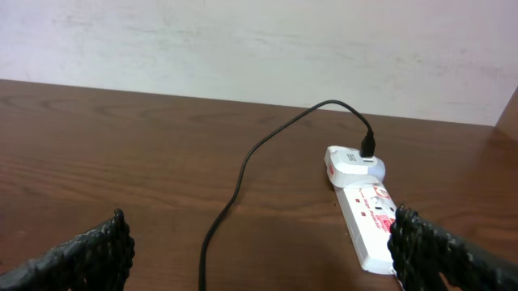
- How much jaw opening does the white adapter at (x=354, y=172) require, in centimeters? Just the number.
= 6.2
